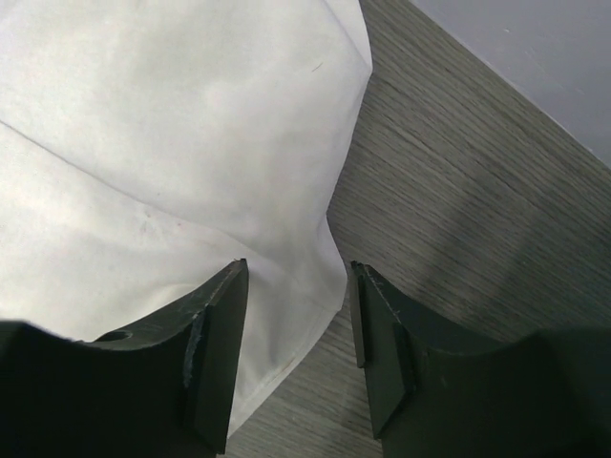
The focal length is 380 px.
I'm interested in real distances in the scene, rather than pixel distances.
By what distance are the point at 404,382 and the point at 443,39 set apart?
18.1cm

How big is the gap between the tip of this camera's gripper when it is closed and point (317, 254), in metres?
0.026

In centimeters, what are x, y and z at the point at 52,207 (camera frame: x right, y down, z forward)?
(-10.5, -0.9, 15.2)

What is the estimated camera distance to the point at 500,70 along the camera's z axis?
0.648 ft

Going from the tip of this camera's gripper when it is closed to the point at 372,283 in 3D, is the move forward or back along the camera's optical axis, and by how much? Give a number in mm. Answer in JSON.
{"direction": "back", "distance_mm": 32}

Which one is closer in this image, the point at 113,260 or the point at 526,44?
the point at 113,260

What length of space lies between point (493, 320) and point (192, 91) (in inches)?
7.54

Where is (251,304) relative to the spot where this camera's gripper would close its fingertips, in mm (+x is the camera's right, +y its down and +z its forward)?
(-22, 16, 17)

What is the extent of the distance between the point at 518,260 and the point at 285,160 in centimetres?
14.2

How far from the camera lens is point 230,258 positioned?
0.538 feet

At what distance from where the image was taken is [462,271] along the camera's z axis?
19.9 cm

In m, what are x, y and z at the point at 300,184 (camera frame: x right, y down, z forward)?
(-0.003, -0.020, 0.167)

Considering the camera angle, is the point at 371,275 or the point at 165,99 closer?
the point at 371,275

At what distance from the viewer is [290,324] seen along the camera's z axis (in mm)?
174

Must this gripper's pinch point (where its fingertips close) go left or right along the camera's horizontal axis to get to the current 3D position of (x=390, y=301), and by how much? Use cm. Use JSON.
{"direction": "right", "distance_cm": 2.5}

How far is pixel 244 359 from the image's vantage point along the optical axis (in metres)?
0.167

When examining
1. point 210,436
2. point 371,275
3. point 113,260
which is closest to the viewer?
point 210,436

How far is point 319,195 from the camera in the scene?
0.170m

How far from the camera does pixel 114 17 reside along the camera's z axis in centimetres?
15.3

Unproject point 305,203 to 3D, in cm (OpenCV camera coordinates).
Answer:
(-0.1, -1.1, 16.8)

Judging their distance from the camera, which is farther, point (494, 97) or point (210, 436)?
point (494, 97)

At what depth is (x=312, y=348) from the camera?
18.1cm

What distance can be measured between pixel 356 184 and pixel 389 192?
0.018m

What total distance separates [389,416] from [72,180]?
0.149 meters

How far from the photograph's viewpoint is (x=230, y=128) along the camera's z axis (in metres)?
0.161

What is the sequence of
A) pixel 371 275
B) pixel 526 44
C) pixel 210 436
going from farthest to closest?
pixel 526 44
pixel 371 275
pixel 210 436

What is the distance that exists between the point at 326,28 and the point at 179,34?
63mm
